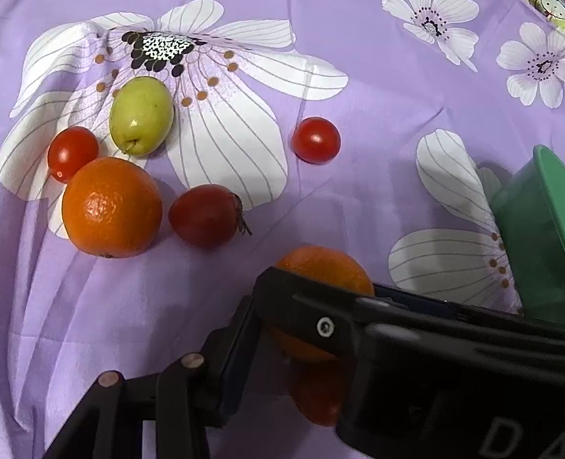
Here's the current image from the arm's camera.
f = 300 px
[request] Compute the depth of the green plate at <549, 224> in camera coordinates.
[reply] 12.1 cm.
[request] Q: distance between the dark red fruit at <205, 215> and the green fruit at <141, 114>?
[reply] 5.9 cm.
[request] Find the distance between the dark red fruit at <205, 215> and the camera.
[reply] 11.6 cm.
[request] From where the camera stands, is the red tomato at <321, 398> or the green fruit at <141, 114> closer?
[reply] The red tomato.
[request] Which object lies further away from the lens, the cloth at <370, 36> or the point at <304, 382>?
[reply] The cloth at <370, 36>.
[request] More than 37 cm between the camera and the point at <385, 112>?
[reply] No.
[request] How far off is the point at <307, 454> from whoever took this picture?
[reply] 10.0 cm.
